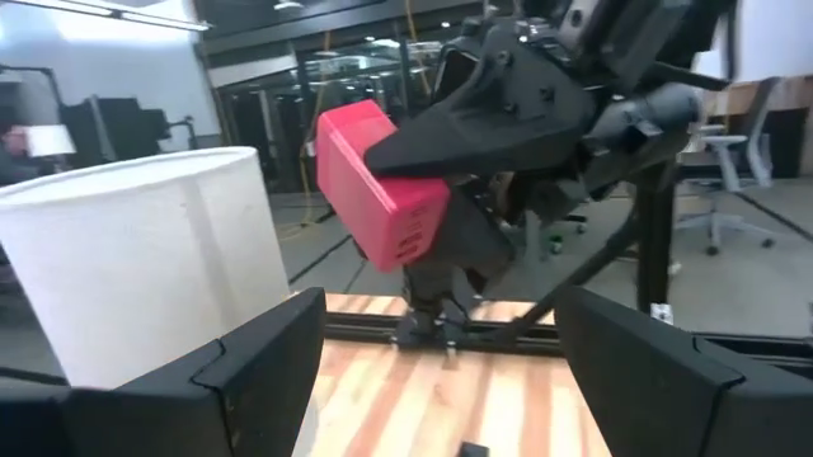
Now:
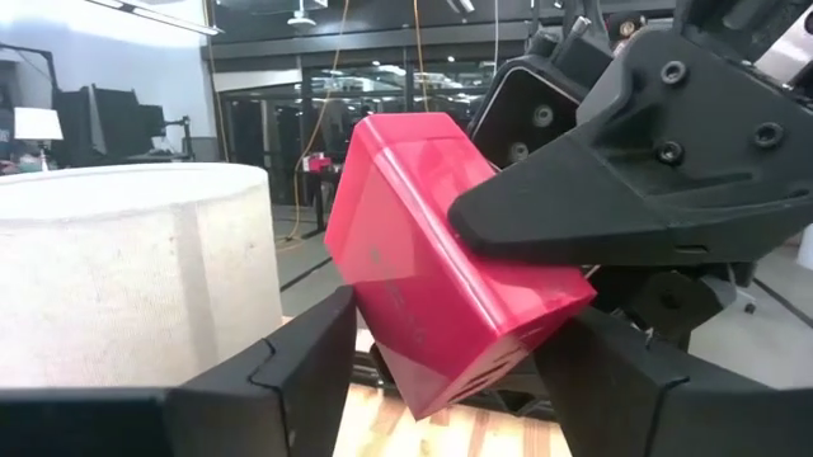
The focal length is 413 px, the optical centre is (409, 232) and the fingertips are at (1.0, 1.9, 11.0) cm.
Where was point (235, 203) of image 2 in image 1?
[231, 176]
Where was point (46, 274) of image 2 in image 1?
[82, 244]
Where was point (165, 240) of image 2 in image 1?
[177, 207]
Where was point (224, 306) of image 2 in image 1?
[232, 257]
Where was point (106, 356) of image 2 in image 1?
[141, 314]
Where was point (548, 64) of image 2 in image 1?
[473, 42]
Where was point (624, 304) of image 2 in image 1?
[524, 204]
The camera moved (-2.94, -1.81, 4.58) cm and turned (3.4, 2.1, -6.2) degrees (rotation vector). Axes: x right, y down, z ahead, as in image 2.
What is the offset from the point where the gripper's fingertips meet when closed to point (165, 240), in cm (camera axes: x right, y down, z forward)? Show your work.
Same point in image 1: (177, 207)
Lens distortion: small
Corrected for the turn = (177, 207) rotated by (-3.4, -2.1, 6.2) degrees = (160, 205)
Shift in y = 205 - 240 = -35 px
Pixels from centre = 205 - 232 = -27 px
Depth = (focal length × move down - pixels from centre × move ahead) / shift = (413 × (-1.81) - (-27) × 4.58) / (-35) = (-747.53 - (-123.66)) / (-35) = -623.87 / (-35) = 17.8 cm
Right of the camera = (x - centre x) × depth / focal length = (165 - 409) × 17.8 / 413 = -10.5 cm
Down from the camera = (y - centre y) × depth / focal length = (240 - 232) × 17.8 / 413 = 0.3 cm
From the fingertips = (right, down, depth) - fingertips = (-10.5, 0.3, 17.8) - (1.0, 1.9, 11.0) = (-11.5, -1.6, 6.8) cm
Between the fingers? no
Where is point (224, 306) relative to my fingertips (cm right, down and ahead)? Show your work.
Same point in image 1: (232, 257)
Lens distortion: small
Corrected for the turn = (232, 257) rotated by (-3.4, -2.1, 6.2) degrees = (210, 262)
Shift in y = 262 - 306 = -44 px
Pixels from centre = 262 - 232 = 30 px
Depth = (focal length × move down - pixels from centre × move ahead) / shift = (413 × (-1.81) - 30 × 4.58) / (-44) = (-747.53 - 137.4) / (-44) = -884.93 / (-44) = 20.1 cm
Right of the camera = (x - centre x) × depth / focal length = (224 - 409) × 20.1 / 413 = -9.0 cm
Down from the camera = (y - centre y) × depth / focal length = (306 - 232) × 20.1 / 413 = 3.6 cm
From the fingertips = (right, down, depth) - fingertips = (-9.0, 3.6, 20.1) - (1.0, 1.9, 11.0) = (-10.0, 1.7, 9.1) cm
Between the fingers? no
